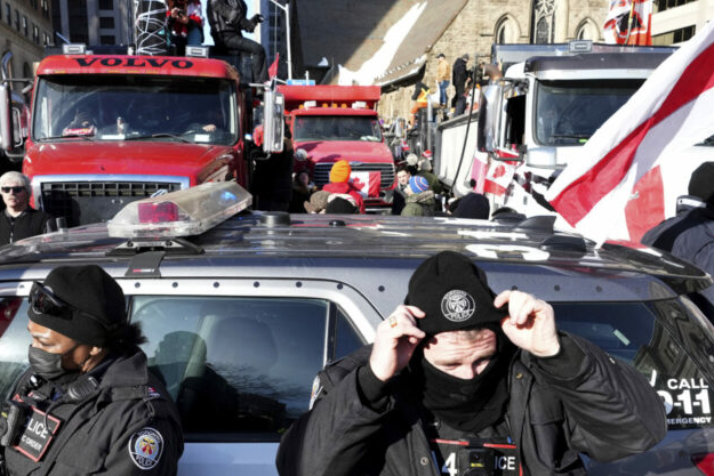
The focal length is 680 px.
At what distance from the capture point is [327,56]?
169 ft

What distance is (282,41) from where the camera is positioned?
81055 millimetres

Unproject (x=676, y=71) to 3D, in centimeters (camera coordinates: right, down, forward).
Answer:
(163, -85, 383)

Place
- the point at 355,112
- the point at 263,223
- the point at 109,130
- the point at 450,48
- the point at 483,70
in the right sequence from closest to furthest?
the point at 263,223 < the point at 109,130 < the point at 483,70 < the point at 355,112 < the point at 450,48

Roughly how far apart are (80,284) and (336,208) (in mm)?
5303

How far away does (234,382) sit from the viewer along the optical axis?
234 cm

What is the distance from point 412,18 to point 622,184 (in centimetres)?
5072

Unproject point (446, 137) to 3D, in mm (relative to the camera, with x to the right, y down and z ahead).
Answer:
(1878, -2147, 15341)

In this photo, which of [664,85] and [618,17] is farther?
[618,17]

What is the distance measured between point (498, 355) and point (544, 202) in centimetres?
350

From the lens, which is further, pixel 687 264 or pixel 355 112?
pixel 355 112

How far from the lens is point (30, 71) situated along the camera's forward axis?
54.8m

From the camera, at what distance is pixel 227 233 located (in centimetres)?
289

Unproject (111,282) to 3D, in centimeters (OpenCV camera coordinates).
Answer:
(-70, 13, 188)

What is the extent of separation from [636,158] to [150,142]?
189 inches

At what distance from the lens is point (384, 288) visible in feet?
7.45

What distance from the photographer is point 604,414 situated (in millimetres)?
1654

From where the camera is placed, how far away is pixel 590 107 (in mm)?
8340

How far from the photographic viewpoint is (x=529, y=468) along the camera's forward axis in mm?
1673

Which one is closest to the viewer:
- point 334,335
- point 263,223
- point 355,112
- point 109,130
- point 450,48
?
point 334,335

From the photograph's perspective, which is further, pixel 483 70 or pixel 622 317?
pixel 483 70

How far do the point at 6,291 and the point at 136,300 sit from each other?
0.47m

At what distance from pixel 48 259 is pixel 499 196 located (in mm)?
7256
